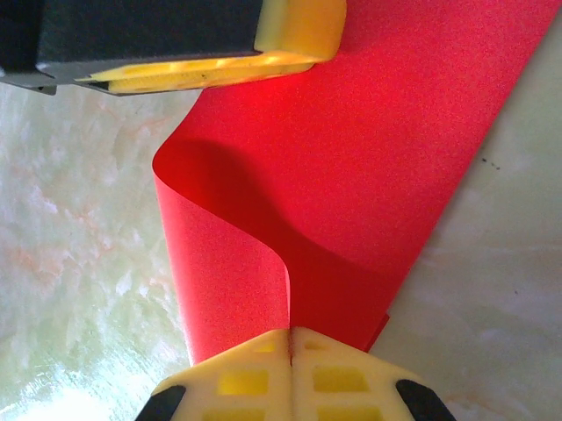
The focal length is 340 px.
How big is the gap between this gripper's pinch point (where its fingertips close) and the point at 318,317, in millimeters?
11

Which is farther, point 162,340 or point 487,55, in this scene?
point 162,340

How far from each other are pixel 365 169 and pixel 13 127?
0.843ft

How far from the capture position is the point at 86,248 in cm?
17.7

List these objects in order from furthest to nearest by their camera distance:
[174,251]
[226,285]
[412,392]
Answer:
[174,251]
[226,285]
[412,392]

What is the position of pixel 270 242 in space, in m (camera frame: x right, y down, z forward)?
(-0.004, 0.009, 0.102)

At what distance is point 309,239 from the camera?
0.315 ft

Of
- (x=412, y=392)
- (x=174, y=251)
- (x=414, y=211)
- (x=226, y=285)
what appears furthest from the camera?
(x=174, y=251)

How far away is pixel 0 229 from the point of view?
23.9cm

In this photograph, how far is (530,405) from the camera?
0.075 m

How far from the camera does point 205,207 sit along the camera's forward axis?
114 mm

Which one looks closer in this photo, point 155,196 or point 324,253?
point 324,253

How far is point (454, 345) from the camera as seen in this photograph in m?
0.084

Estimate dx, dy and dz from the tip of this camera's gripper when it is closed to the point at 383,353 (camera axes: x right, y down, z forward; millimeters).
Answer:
(26, 2, 0)

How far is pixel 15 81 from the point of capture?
0.062 metres

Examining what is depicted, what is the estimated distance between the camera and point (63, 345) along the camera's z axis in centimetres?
18.7

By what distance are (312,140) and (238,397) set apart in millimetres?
66

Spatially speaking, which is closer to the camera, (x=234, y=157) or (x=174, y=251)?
(x=234, y=157)

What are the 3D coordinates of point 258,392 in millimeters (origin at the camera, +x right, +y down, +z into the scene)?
(-5, 38, 71)

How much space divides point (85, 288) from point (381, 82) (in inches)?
6.78

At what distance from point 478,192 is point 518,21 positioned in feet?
0.130

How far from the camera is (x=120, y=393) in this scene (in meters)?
0.157

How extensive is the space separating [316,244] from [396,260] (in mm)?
22

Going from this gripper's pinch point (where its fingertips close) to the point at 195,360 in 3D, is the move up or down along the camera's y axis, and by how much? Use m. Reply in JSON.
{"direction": "down", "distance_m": 0.020}

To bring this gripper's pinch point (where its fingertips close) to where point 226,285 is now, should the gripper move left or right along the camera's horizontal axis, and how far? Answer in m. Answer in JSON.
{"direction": "left", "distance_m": 0.020}

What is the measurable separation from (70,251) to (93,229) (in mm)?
26

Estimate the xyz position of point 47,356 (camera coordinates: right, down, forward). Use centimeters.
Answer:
(-13.6, 8.4, 19.6)
